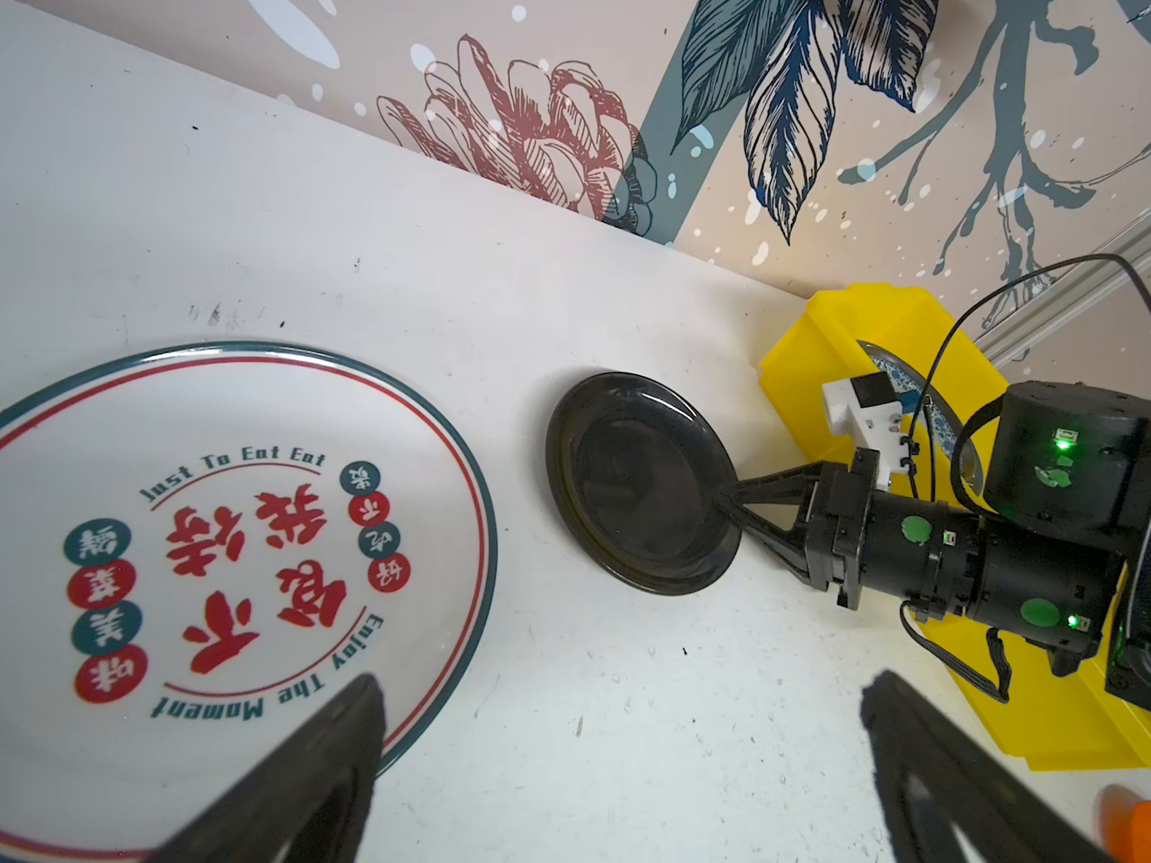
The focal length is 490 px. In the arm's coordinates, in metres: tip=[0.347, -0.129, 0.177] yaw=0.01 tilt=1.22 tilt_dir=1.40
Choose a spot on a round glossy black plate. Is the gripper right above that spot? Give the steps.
Round glossy black plate: at (637, 458)
Going straight down, the gripper lands at: (439, 790)
Offset right in the picture: about 0.095 m
Offset up in the picture: about 0.184 m
Picture right, in the arm's axes = (cos(yaw), sin(yaw)) = (cos(0.01), sin(0.01)) = (1.000, 0.010)
Picture up, in the arm's axes = (-sin(yaw), cos(yaw)) = (-0.010, 1.000)
Move = offset right * picture right + offset up * picture up = 0.095 * (1.000, 0.010) + 0.184 * (-0.010, 1.000) = (0.093, 0.185) m
New position = tip + move = (0.347, -0.129) + (0.093, 0.185) = (0.440, 0.056) m
Distance to move = sqrt(0.093^2 + 0.185^2) = 0.207 m
Lined up (within 0.02 m)? 0.207 >= 0.02, so no
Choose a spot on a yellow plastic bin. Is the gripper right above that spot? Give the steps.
Yellow plastic bin: at (1064, 725)
Going straight down, the gripper lands at: (439, 790)
Offset right in the picture: about 0.391 m
Offset up in the picture: about 0.042 m
Picture right, in the arm's axes = (cos(yaw), sin(yaw)) = (cos(0.01), sin(0.01)) = (1.000, 0.010)
Picture up, in the arm's axes = (-sin(yaw), cos(yaw)) = (-0.010, 1.000)
Move = offset right * picture right + offset up * picture up = 0.391 * (1.000, 0.010) + 0.042 * (-0.010, 1.000) = (0.391, 0.046) m
New position = tip + move = (0.347, -0.129) + (0.391, 0.046) = (0.738, -0.083) m
Distance to move = sqrt(0.391^2 + 0.046^2) = 0.394 m
Lined up (within 0.02 m)? 0.394 >= 0.02, so no
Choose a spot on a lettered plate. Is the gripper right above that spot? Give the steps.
Lettered plate: at (211, 533)
Going straight down, the gripper lands at: (439, 790)
Offset right in the picture: about -0.116 m
Offset up in the picture: about 0.079 m
Picture right, in the arm's axes = (cos(yaw), sin(yaw)) = (cos(0.01), sin(0.01)) = (1.000, 0.010)
Picture up, in the arm's axes = (-sin(yaw), cos(yaw)) = (-0.010, 1.000)
Move = offset right * picture right + offset up * picture up = -0.116 * (1.000, 0.010) + 0.079 * (-0.010, 1.000) = (-0.117, 0.078) m
New position = tip + move = (0.347, -0.129) + (-0.117, 0.078) = (0.230, -0.051) m
Distance to move = sqrt((-0.117)^2 + 0.078^2) = 0.141 m
Lined up (within 0.02 m)? 0.141 >= 0.02, so no
